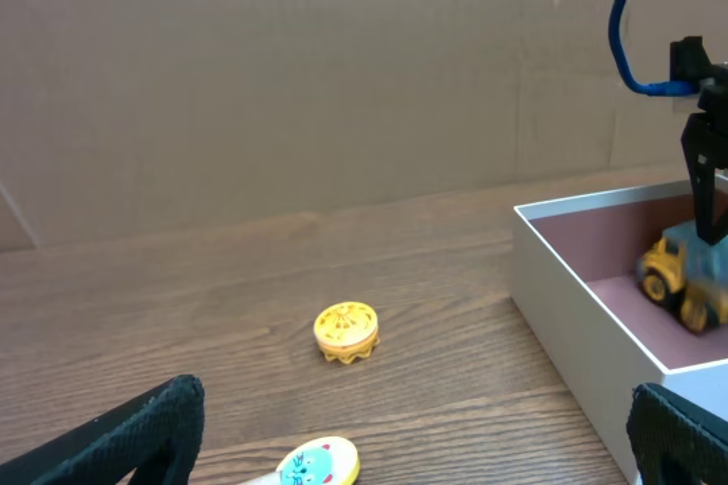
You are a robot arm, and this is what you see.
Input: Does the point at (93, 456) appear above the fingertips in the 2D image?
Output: No.
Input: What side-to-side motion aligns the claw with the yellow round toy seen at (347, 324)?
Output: Left 5.7 centimeters.
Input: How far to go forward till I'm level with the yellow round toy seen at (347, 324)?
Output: About 21.4 centimeters.
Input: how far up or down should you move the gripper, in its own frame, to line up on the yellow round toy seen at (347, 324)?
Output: Down 13.8 centimeters.
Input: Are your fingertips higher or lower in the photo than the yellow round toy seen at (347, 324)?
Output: Lower.
